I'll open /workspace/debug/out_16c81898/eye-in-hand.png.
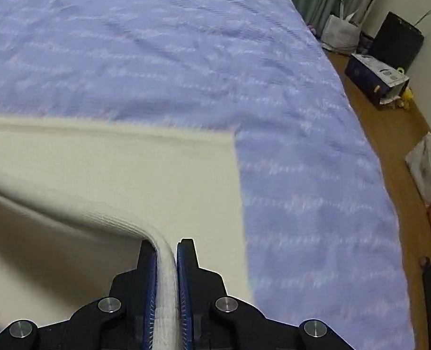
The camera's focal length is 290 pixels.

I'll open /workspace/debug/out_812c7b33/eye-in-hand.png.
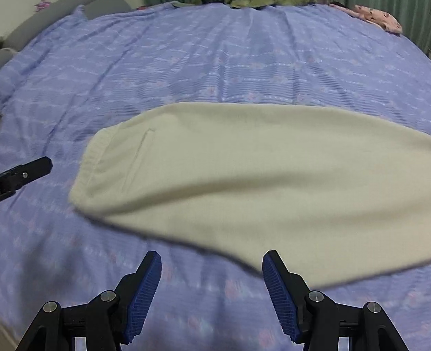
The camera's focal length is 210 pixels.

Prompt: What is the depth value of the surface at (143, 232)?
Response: 265 mm

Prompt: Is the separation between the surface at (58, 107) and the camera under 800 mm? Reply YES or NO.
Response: YES

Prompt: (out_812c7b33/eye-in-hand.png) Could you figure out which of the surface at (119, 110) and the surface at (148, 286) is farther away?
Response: the surface at (119, 110)

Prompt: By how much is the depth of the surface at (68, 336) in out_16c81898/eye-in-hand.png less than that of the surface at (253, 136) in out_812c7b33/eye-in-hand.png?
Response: 240 mm

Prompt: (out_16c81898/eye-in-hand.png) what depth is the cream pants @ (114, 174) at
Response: 316 mm

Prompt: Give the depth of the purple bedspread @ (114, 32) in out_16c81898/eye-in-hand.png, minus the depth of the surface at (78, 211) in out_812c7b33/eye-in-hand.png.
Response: 176 mm

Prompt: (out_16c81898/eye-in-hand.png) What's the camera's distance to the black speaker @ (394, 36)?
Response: 1688 mm

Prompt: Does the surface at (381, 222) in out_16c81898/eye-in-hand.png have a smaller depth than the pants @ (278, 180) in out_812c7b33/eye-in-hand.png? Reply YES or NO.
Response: NO

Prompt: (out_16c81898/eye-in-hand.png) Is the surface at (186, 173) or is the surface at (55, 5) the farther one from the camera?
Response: the surface at (55, 5)

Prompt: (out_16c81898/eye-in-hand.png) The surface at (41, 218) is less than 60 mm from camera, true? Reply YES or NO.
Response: NO

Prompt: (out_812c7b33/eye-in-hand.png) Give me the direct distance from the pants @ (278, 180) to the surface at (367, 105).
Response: 262 mm

